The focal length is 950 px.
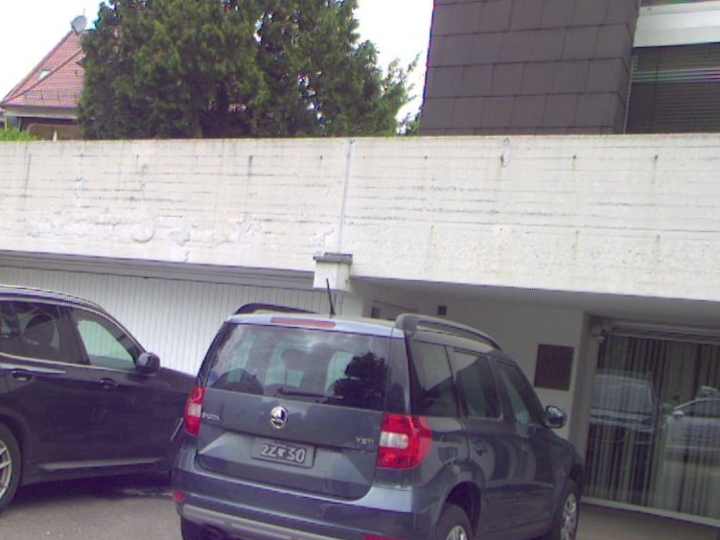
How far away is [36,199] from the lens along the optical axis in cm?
1111

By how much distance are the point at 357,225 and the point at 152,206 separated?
2.48m

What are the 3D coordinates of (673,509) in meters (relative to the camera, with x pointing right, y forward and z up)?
(3.41, 10.94, -2.56)

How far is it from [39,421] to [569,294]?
15.7ft

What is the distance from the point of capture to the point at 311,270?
9.66 meters

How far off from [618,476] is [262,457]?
6.91 meters

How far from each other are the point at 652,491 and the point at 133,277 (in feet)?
20.8

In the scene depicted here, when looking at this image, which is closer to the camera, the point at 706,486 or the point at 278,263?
the point at 278,263

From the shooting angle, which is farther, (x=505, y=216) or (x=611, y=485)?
(x=611, y=485)

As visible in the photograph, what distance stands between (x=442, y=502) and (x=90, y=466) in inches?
133

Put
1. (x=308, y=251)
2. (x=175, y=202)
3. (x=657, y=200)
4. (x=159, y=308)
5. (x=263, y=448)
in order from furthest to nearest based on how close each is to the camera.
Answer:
1. (x=159, y=308)
2. (x=175, y=202)
3. (x=308, y=251)
4. (x=657, y=200)
5. (x=263, y=448)

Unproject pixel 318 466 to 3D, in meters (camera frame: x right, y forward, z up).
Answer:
(-0.23, 5.21, -1.05)

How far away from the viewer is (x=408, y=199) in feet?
30.6

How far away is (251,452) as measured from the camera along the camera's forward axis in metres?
5.43

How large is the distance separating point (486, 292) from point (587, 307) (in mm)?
1233

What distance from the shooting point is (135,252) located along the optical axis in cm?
1046

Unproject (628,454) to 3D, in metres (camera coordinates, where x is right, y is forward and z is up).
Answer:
(2.99, 11.21, -2.03)

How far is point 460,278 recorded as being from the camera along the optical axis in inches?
357

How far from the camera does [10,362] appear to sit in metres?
6.52

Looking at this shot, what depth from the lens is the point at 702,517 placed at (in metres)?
10.8

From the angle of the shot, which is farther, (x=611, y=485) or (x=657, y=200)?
(x=611, y=485)

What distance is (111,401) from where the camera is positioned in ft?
24.6

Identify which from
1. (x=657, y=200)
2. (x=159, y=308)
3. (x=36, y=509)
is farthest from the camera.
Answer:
(x=159, y=308)
